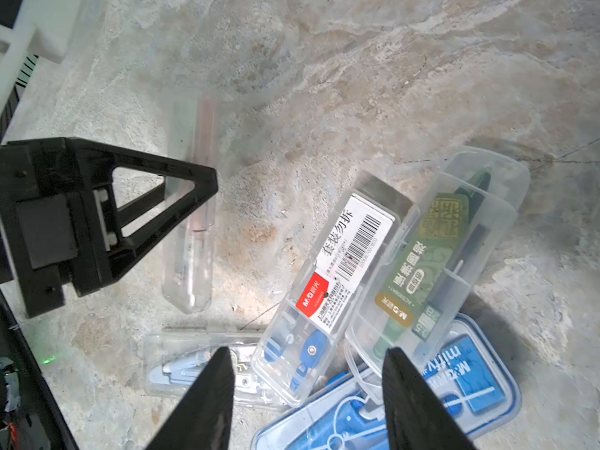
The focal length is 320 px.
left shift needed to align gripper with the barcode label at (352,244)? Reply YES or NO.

NO.

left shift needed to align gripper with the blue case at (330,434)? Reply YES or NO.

NO.

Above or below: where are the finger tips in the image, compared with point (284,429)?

Above.

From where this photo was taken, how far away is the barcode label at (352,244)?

19.8cm.

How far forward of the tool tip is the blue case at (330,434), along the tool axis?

4.2cm.

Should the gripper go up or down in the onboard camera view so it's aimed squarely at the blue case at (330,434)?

Down.

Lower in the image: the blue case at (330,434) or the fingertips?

The blue case at (330,434).

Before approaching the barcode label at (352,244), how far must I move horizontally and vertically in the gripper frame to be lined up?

3.1cm right; 3.1cm down.

